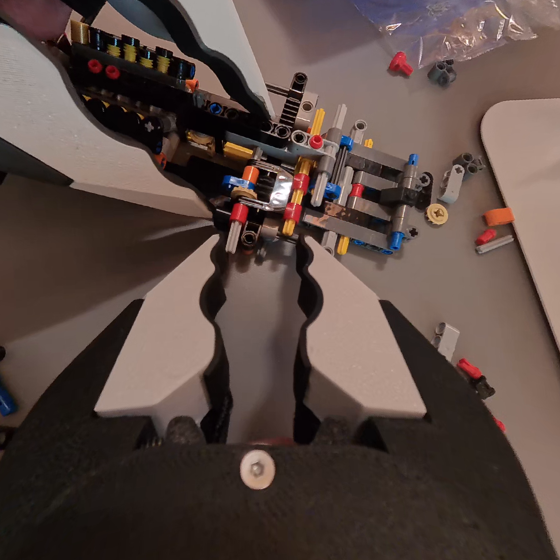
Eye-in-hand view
Prompt: How far does the spot at [265, 38] sit from the spot at [194, 361]?
[1] 20.8 cm [2] 9.5 cm
Response: 1

Prompt: The spot at [362, 43] closer than 13 cm to the lens?
[1] No [2] Yes
Response: 1

Prompt: Please give distance of the spot at [443, 188] from the spot at [239, 358].
[1] 8.4 cm [2] 15.3 cm
Response: 2

